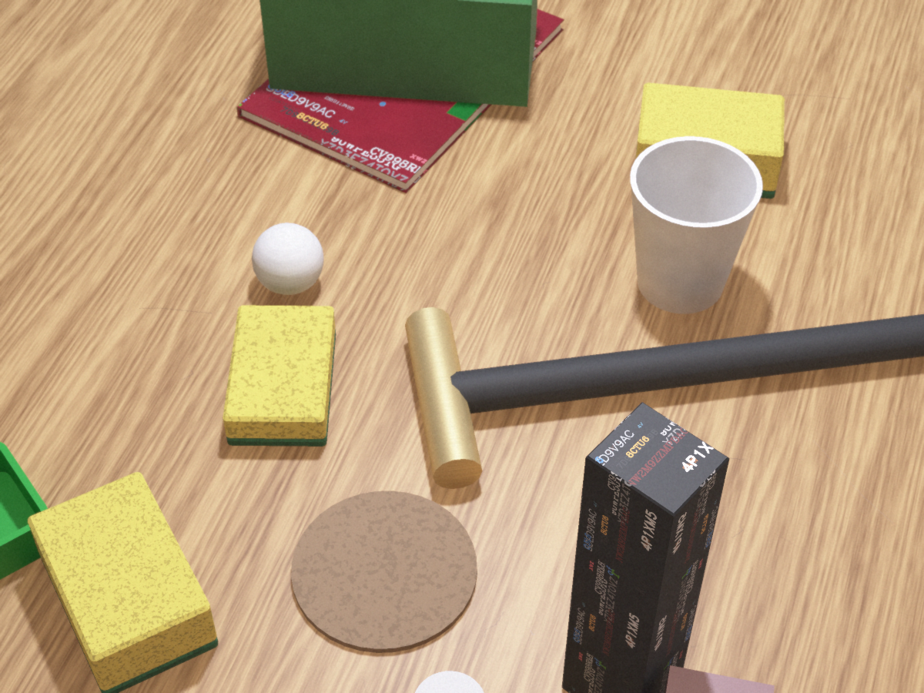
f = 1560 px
Behind the hammer at (618,374), at a greater camera distance, sits pixel (740,66), by 21.1 centimetres.
Behind the box at (640,554), at a greater camera distance, sits the cup at (695,194), by 29.1 centimetres.
Behind the sponge at (280,376), at a greater camera distance, sits pixel (400,115), by 16.7 centimetres.
The camera is separated from pixel (396,137) by 102.1 centimetres.
In camera coordinates, pixel (629,34) has a depth of 110.7 centimetres.
